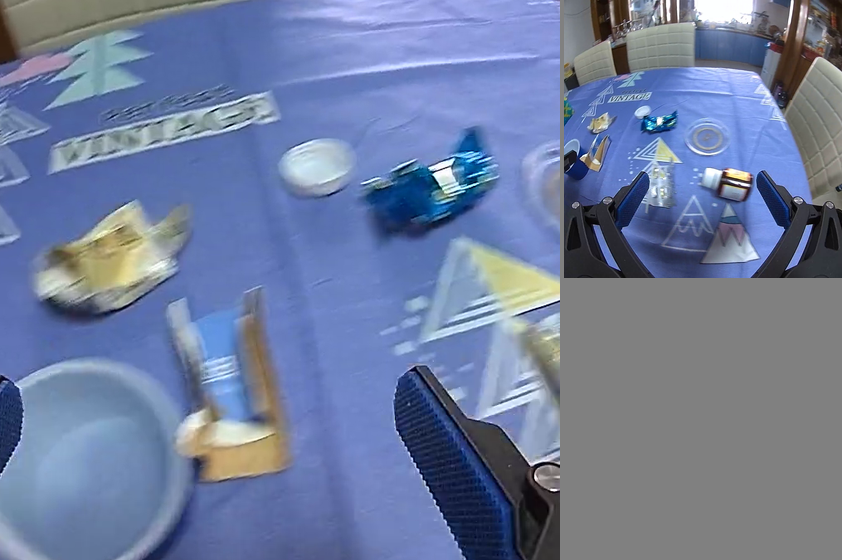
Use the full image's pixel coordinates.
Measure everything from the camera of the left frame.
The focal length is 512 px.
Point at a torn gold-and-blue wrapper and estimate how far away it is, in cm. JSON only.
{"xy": [238, 394], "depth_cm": 22.3}
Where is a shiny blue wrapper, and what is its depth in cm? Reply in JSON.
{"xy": [433, 185], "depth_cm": 25.2}
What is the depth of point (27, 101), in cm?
45.1
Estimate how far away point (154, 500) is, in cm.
19.5
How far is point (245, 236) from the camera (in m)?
0.288
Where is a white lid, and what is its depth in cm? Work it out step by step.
Pixel: (317, 166)
Edge pixels: (280, 177), (355, 159)
Size in pixels = √((355 - 280)² + (177 - 159)²) = 77 px
Actual size ≈ 4.7 cm
Distance from the camera = focal length · actual size / size in pixels = 512 · 4.7 / 77 = 31.3 cm
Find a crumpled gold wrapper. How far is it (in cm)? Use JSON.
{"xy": [113, 264], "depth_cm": 26.9}
